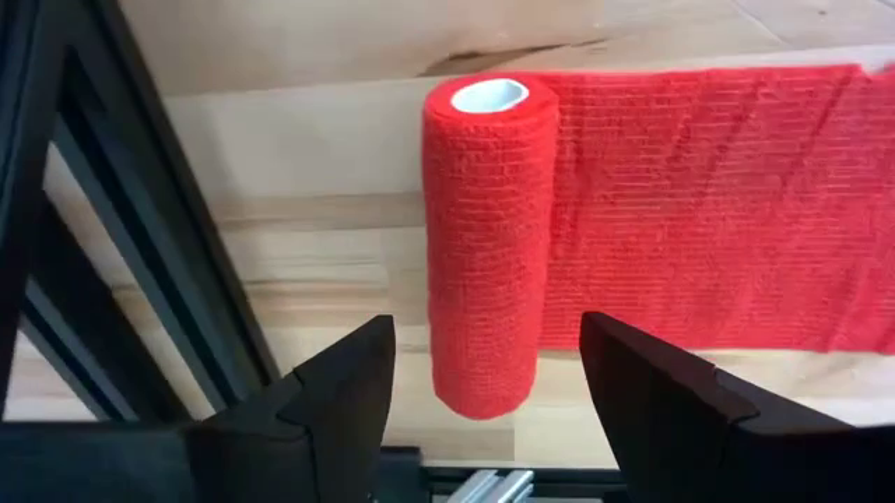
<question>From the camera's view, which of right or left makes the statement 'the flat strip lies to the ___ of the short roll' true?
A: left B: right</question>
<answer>B</answer>
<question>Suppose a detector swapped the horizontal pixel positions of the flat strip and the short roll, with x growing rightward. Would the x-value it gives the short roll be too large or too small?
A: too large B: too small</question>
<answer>A</answer>
